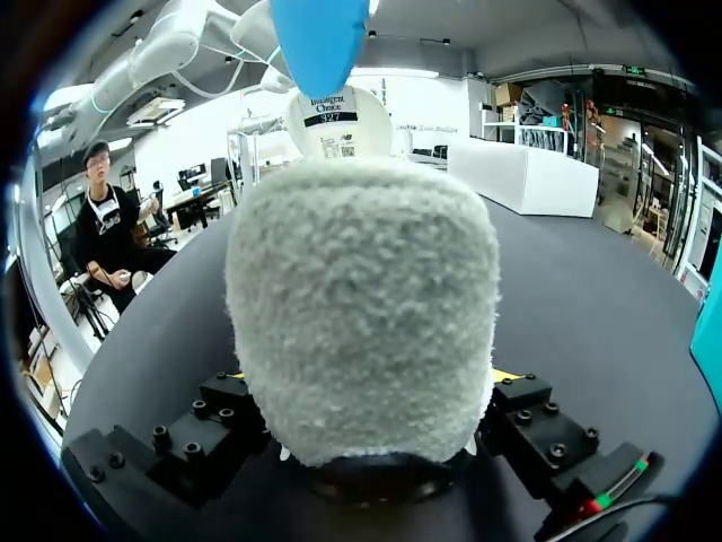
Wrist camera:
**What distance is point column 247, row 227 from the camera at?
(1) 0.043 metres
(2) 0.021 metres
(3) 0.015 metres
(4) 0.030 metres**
1

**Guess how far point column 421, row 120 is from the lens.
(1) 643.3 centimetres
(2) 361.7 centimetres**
2

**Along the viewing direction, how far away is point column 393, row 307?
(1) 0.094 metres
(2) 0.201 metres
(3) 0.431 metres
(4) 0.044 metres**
4

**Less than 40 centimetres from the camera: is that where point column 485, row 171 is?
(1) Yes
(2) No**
2

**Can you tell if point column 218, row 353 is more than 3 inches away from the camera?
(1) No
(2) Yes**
2

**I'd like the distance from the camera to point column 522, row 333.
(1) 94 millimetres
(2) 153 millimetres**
2

